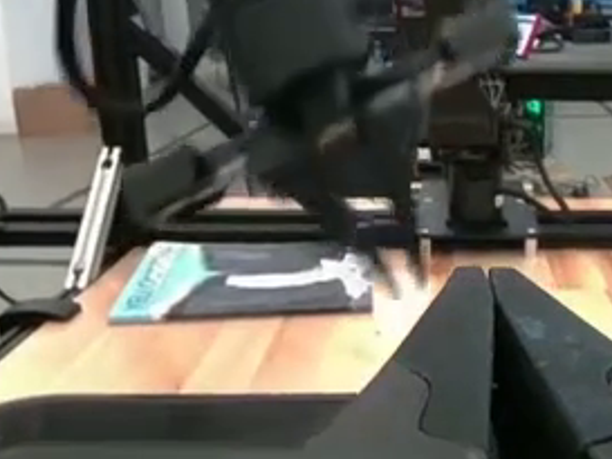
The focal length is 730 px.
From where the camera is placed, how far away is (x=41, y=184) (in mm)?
4386

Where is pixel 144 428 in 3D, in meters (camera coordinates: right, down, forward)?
(-0.093, 0.118, 0.462)

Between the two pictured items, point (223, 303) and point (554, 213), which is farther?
point (554, 213)

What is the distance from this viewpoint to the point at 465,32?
0.969 feet

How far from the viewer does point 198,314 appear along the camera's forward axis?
622mm

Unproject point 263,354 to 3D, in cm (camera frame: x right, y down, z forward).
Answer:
(-2.8, 9.2, 55.6)

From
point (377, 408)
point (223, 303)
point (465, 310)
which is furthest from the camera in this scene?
point (223, 303)

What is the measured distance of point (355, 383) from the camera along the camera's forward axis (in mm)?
508

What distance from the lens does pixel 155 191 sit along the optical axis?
310 millimetres

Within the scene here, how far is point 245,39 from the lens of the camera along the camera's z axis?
10.89 inches

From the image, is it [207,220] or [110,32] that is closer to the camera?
[110,32]

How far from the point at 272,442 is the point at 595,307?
30.1 centimetres

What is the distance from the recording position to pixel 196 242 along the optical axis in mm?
796

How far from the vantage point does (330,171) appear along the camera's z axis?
305 mm

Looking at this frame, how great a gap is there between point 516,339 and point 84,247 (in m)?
0.698

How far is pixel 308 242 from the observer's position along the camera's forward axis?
0.759 meters

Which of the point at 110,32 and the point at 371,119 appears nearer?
the point at 371,119

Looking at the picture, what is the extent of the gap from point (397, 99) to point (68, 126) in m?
5.563

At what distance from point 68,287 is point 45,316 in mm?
66

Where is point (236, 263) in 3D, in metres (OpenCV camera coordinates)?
(-0.063, 0.031, 0.719)

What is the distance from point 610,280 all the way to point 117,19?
0.540 meters

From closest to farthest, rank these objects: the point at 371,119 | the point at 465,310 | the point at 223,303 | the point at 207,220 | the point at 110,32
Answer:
1. the point at 465,310
2. the point at 371,119
3. the point at 223,303
4. the point at 110,32
5. the point at 207,220

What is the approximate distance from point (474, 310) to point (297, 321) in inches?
20.50
